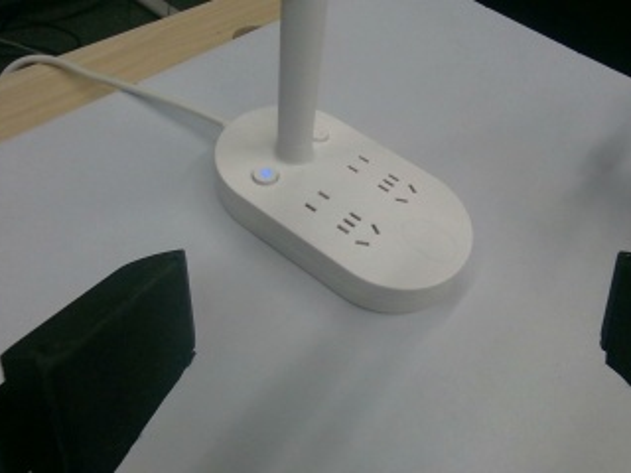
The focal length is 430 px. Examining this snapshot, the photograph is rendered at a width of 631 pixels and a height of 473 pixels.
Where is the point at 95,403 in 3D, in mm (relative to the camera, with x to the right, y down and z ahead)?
(-31, 24, 64)

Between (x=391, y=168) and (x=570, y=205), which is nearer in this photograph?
(x=391, y=168)

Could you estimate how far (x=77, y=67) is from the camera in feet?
1.23

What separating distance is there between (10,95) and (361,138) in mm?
286

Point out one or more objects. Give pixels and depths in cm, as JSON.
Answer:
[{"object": "sockets", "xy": [363, 202], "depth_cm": 26.4}, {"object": "small lit button", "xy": [263, 176], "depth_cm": 26.5}]

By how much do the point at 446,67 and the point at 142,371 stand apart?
422mm

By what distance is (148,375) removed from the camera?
2.96 inches

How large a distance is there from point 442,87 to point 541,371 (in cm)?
26.9

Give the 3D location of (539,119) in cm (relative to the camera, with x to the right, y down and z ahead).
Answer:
(21.0, -11.0, 38.2)

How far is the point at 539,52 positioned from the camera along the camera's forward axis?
0.45 metres

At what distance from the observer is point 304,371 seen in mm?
232

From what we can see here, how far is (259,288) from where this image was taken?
25.8 cm

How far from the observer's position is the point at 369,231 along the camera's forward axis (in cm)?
25.1

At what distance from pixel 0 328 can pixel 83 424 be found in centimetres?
21.6

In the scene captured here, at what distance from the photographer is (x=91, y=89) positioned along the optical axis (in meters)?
0.38

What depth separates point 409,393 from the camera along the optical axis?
229mm

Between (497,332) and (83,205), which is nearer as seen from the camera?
(497,332)

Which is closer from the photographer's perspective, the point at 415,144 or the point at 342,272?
the point at 342,272
